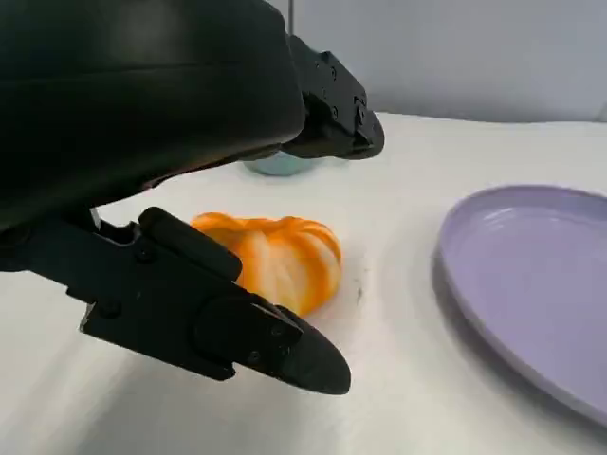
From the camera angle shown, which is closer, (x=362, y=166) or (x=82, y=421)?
(x=82, y=421)

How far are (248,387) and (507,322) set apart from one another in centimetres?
15.6

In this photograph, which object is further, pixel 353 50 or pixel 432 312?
pixel 353 50

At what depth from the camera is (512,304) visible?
0.23m

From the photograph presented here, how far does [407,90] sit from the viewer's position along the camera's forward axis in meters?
0.50

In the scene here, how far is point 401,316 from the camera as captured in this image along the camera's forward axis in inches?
8.93

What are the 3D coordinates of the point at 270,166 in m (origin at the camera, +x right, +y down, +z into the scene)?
(-0.033, -0.055, 0.327)

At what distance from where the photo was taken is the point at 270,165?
0.33 meters

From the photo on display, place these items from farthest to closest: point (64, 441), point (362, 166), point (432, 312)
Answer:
point (362, 166) > point (432, 312) > point (64, 441)

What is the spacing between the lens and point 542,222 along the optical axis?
294 mm

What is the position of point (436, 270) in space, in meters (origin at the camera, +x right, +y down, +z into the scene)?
(0.089, 0.029, 0.260)

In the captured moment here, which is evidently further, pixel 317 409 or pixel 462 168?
pixel 462 168

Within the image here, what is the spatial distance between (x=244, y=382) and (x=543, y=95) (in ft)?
1.68

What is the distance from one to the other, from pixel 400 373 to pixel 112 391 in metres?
0.15

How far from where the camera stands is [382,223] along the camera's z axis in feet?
0.97

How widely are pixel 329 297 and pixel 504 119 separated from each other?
0.43 meters

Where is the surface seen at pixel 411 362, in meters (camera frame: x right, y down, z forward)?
(0.056, 0.073, 0.203)

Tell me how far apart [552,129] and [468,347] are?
0.38 m

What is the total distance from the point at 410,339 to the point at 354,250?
7.8cm

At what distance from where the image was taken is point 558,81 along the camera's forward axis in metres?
0.47

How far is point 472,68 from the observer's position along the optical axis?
47.4 cm

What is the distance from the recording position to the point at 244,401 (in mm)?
182

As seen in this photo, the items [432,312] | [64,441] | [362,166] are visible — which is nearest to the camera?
[64,441]
